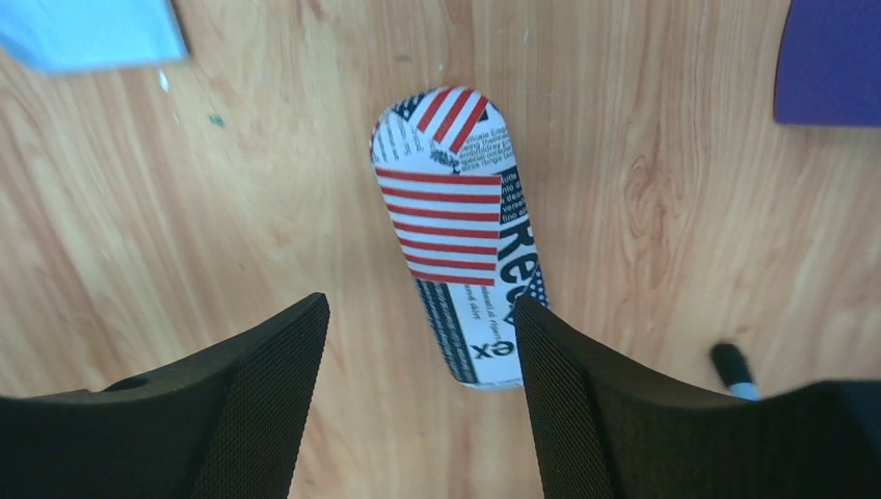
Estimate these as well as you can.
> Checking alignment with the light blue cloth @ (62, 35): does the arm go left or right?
left
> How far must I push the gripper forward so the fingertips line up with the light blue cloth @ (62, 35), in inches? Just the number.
3.9
